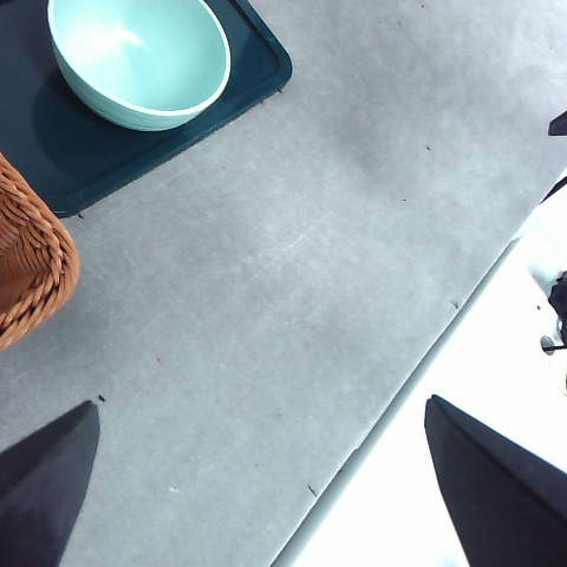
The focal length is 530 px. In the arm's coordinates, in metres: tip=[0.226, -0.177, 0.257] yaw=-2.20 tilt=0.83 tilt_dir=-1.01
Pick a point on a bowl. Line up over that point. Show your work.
Bowl: pixel (145, 62)
Where the gripper would land: (121, 474)
Gap right in the picture ≈ -0.011 m (as if seen from straight overhead; perspective puts the point's pixel right of the landing spot)
Gap up in the picture ≈ 0.301 m
Picture right, in the arm's axes = (cos(yaw), sin(yaw)) = (cos(-2.20), sin(-2.20)) = (-0.589, -0.808)
Picture up, in the arm's axes = (-sin(yaw), cos(yaw)) = (0.808, -0.589)
Move = gap right × picture right + gap up × picture up = -0.011 × (-0.589, -0.808) + 0.301 × (0.808, -0.589) = (0.250, -0.168) m
New position = tip + move = (0.226, -0.177) + (0.250, -0.168) = (0.476, -0.345) m
Length of the move = √(0.250² + (-0.168)²) = 0.301 m
Lined up already (within 0.02 m)? 0.301 ≥ 0.02, so no
